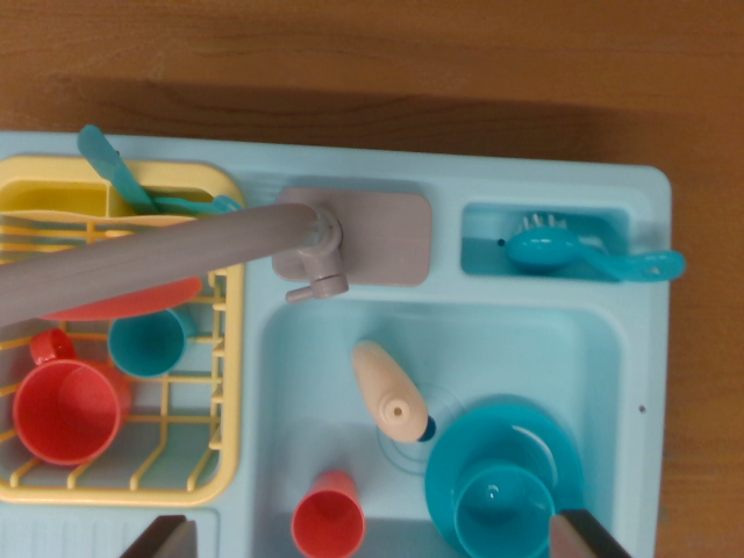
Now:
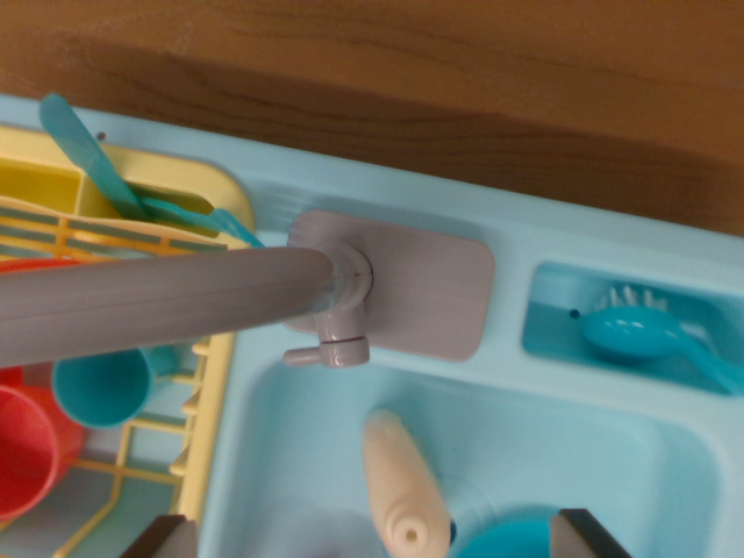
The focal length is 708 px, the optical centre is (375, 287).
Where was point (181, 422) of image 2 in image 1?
[208, 373]
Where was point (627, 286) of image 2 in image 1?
[535, 214]
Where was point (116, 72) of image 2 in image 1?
[106, 101]
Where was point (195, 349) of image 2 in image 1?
[215, 307]
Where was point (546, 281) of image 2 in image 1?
[476, 220]
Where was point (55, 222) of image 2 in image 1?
[84, 228]
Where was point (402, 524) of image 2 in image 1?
[390, 405]
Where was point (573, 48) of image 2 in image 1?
[475, 32]
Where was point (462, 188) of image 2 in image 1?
[400, 156]
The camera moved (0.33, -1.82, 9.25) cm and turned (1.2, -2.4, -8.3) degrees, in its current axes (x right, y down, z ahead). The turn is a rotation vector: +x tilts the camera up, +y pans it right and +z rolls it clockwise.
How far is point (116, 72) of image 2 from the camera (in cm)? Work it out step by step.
In image 1: (106, 101)
Lens distortion: small
With the camera's turn undone = (106, 101) rotated by (-1.2, 2.4, 8.3) degrees = (169, 85)
Shift in x = 169 − 116 = 53 px
Pixels from centre = 169 − 375 = -206 px
Depth = (focal length × move right − pixels from centre × move ahead) / shift = (708 × 0.33 − (-206) × 9.25) / 53 = (233.64 − (-1905.5)) / 53 = 2139.14 / 53 = 40.4 cm
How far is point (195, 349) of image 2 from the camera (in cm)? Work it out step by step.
In image 1: (215, 307)
Lens distortion: small
With the camera's turn undone = (215, 307) rotated by (-1.2, 2.4, 8.3) degrees = (243, 301)
Shift in x = 243 − 195 = 48 px
Pixels from centre = 243 − 375 = -132 px
Depth = (focal length × move right − pixels from centre × move ahead) / shift = (708 × 0.33 − (-132) × 9.25) / 48 = (233.64 − (-1221)) / 48 = 1454.64 / 48 = 30.3 cm
